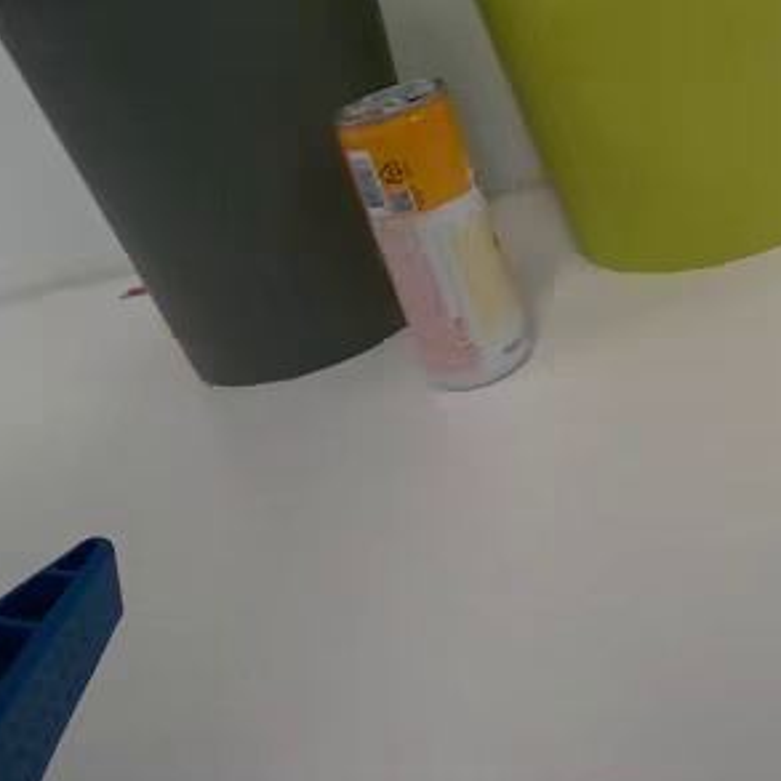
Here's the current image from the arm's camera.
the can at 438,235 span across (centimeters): 5
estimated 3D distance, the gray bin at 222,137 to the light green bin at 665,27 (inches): 8
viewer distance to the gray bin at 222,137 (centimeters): 49
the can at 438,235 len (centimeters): 14
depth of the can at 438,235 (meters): 0.45
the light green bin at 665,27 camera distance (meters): 0.46
